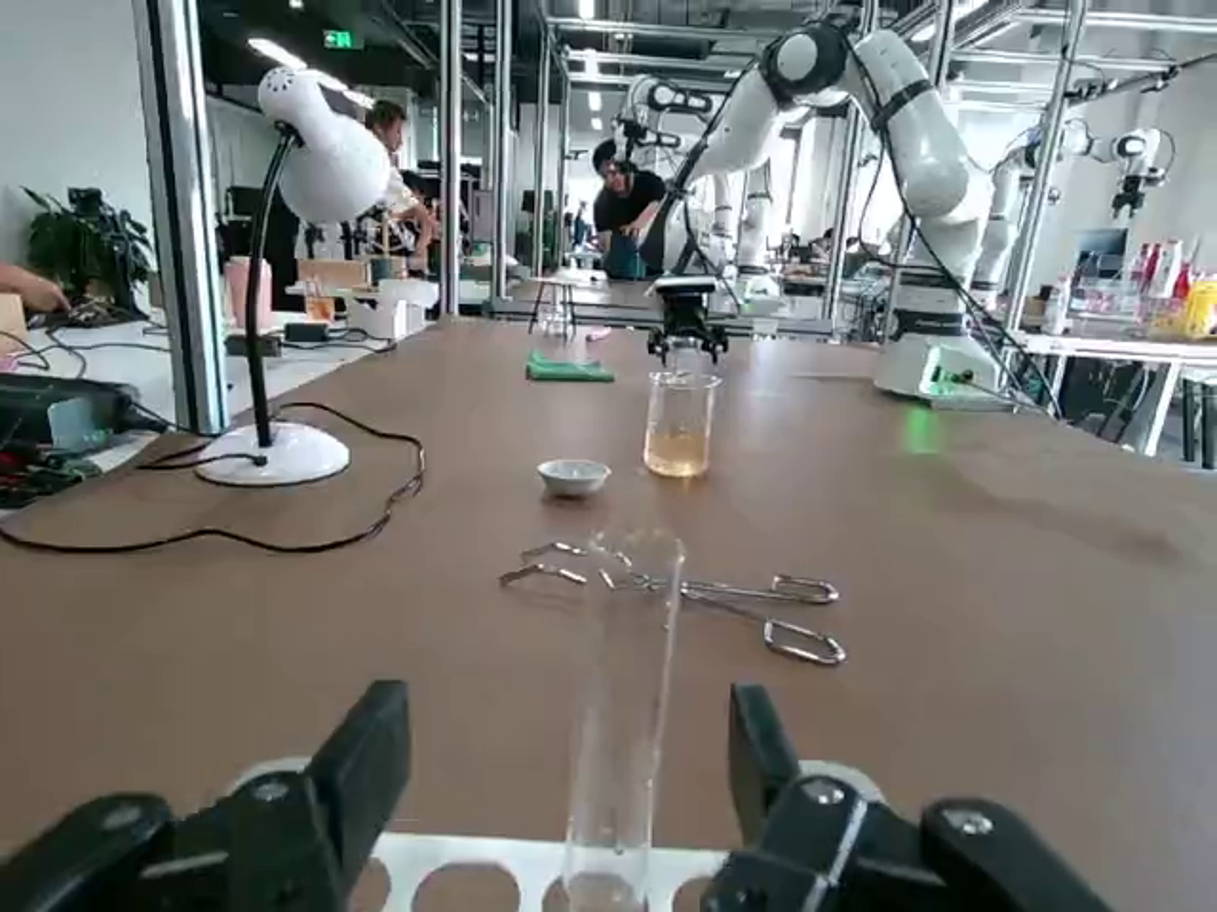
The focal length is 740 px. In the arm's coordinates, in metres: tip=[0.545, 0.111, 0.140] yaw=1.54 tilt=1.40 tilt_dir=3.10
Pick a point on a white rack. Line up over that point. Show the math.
White rack: at (476, 876)
Going straight down, the gripper lands at: (572, 705)
Error right in the picture ≈ -0.021 m
Error up in the picture ≈ -0.003 m
Picture right, in the arm's axes = (cos(yaw), sin(yaw)) = (cos(1.54), sin(1.54)) = (0.031, 1.000)
Picture up, in the arm's axes = (-sin(yaw), cos(yaw)) = (-1.000, 0.031)
Move = error right * picture right + error up * picture up = -0.021 * (0.031, 1.000) + (-0.003) * (-1.000, 0.031) = (0.002, -0.021) m
Goal = tip + move = (0.545, 0.111) + (0.002, -0.021) = (0.547, 0.090) m
Distance to move = sqrt(0.002^2 + (-0.021)^2) = 0.021 m
Lined up to begin with (within 0.02 m)? 0.021 >= 0.02, so no
